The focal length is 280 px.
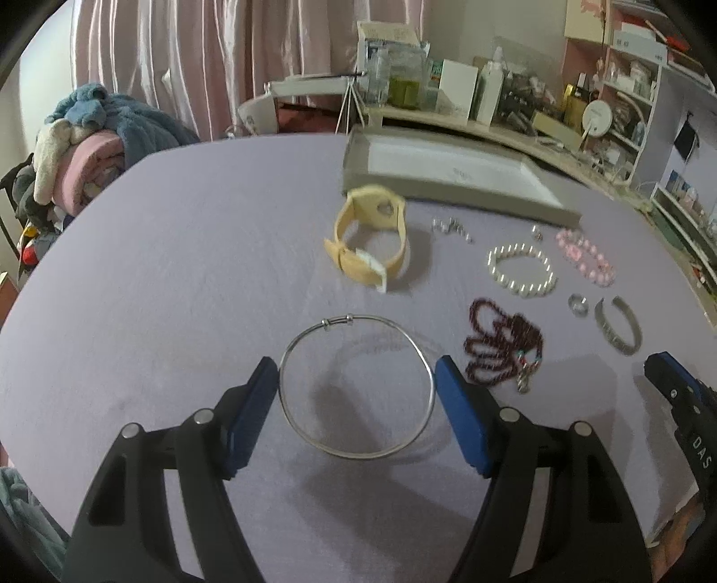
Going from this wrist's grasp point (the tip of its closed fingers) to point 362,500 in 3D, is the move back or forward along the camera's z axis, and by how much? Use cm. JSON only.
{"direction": "back", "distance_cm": 2.9}

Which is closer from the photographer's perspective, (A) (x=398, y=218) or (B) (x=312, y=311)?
(B) (x=312, y=311)

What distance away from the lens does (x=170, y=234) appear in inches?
8.78

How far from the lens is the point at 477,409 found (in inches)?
2.93

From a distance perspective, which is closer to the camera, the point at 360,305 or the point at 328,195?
the point at 360,305

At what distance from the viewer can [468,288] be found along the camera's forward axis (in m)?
0.191

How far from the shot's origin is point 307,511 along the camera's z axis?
95mm

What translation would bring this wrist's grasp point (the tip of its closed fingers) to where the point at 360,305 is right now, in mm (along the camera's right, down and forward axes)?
(2, -27, 46)

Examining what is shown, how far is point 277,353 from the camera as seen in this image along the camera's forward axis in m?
0.150

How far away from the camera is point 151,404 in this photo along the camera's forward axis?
0.391 ft

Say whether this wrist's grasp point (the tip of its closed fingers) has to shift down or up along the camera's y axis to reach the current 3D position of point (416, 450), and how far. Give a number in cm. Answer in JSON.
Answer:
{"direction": "down", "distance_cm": 4.3}

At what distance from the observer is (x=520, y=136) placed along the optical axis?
2.239ft

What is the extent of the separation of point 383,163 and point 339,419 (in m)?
0.310

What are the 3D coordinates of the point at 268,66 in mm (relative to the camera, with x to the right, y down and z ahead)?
(-337, -862, 740)

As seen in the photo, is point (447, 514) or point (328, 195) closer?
point (447, 514)

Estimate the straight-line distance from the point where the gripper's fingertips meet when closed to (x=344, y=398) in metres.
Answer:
0.022

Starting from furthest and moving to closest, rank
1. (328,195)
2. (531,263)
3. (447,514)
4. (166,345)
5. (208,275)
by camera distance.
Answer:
1. (328,195)
2. (531,263)
3. (208,275)
4. (166,345)
5. (447,514)

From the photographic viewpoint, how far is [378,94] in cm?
62.8

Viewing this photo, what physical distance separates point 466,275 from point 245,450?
0.188 metres

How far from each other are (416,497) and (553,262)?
9.50 inches

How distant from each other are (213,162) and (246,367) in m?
0.350

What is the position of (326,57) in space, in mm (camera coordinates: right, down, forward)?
(-112, -856, 725)

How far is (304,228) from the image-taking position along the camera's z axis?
0.228 meters

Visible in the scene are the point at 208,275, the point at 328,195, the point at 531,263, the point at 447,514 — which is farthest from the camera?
the point at 328,195

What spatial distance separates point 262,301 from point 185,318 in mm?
57

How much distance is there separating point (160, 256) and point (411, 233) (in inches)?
8.94

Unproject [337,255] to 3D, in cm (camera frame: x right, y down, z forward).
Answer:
(-1.4, -2.6, 18.6)
